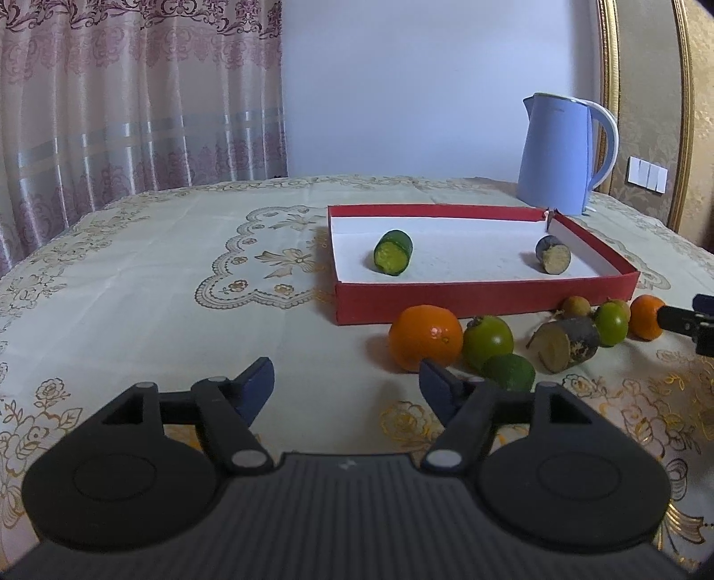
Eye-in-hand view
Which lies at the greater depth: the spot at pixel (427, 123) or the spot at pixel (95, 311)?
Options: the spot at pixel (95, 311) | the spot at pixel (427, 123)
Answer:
the spot at pixel (427, 123)
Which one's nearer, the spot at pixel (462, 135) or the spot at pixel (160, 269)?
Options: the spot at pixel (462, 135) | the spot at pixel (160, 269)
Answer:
the spot at pixel (160, 269)
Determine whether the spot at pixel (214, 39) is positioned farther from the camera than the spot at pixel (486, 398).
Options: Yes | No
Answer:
Yes
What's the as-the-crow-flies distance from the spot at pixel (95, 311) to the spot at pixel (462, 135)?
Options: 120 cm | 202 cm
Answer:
120 cm
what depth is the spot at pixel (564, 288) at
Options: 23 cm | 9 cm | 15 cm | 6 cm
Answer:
23 cm
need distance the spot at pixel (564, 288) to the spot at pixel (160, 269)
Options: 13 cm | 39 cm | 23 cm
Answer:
39 cm
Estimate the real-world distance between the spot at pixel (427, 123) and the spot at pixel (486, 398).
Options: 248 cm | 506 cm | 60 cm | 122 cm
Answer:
122 cm
